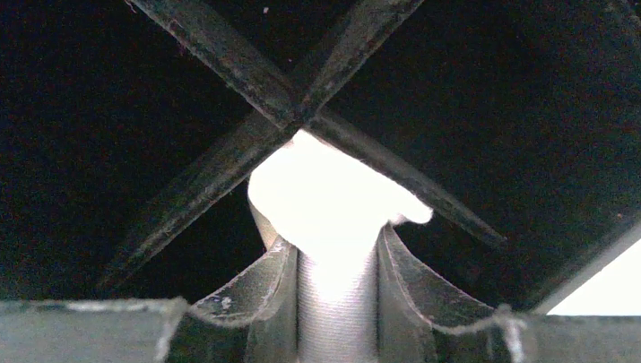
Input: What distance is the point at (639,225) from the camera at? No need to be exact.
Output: 0.10 metres
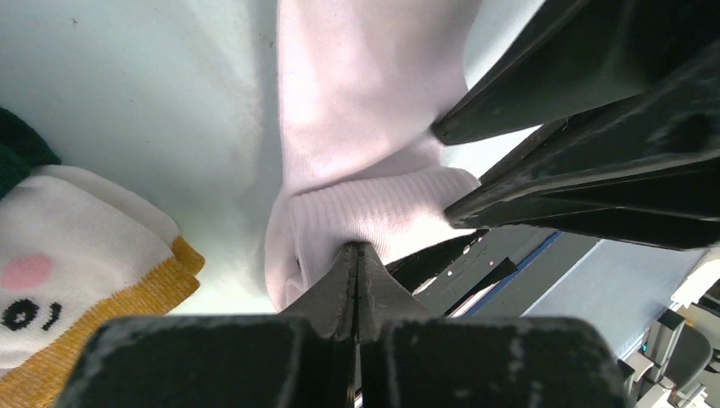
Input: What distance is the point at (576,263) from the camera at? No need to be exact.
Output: 0.32 metres
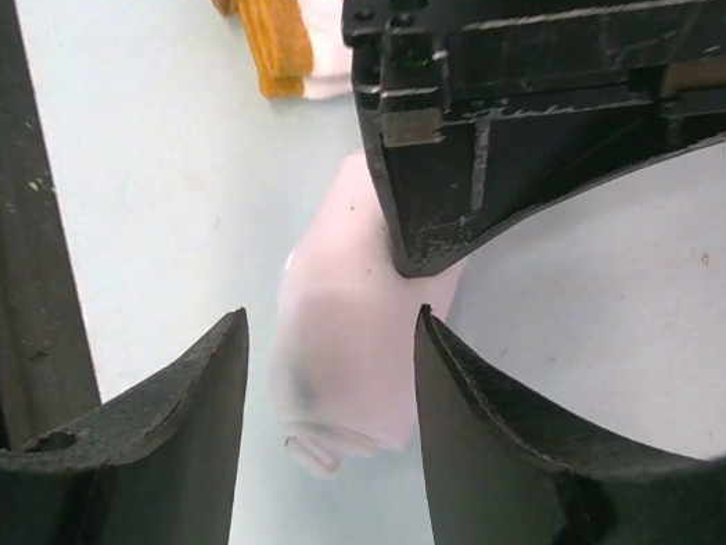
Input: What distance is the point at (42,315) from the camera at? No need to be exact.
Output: 0.19 metres
